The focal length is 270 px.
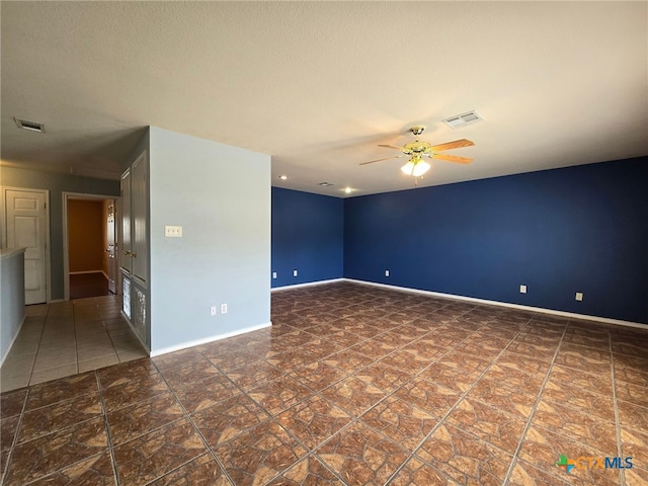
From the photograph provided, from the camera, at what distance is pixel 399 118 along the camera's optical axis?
254cm

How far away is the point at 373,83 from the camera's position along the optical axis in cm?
196

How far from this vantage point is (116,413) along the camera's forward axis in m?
1.95

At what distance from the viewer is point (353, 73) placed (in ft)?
6.03

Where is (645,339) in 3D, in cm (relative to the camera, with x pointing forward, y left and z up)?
(345, -414, -124)

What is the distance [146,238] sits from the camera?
9.49 ft

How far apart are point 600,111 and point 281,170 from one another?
3.97 metres

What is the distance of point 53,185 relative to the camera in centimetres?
503

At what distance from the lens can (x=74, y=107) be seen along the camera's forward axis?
2338 mm

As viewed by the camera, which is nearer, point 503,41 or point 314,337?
point 503,41

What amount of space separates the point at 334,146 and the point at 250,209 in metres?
1.37

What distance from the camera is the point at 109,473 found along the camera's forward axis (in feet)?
4.81

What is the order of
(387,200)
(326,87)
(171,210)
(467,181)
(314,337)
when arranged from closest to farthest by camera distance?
1. (326,87)
2. (171,210)
3. (314,337)
4. (467,181)
5. (387,200)

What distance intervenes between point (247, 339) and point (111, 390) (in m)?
1.38

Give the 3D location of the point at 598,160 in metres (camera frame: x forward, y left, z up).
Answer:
(4.00, -4.10, 1.23)

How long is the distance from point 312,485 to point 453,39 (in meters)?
2.55

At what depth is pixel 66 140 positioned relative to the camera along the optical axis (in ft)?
10.4

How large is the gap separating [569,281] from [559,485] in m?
4.14

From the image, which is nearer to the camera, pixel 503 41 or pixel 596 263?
pixel 503 41

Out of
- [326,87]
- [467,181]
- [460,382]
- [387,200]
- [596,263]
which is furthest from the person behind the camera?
[387,200]

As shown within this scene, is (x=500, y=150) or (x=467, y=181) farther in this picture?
(x=467, y=181)

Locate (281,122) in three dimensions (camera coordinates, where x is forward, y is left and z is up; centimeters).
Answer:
(265, 41, 119)

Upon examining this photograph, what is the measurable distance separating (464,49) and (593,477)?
2.55m
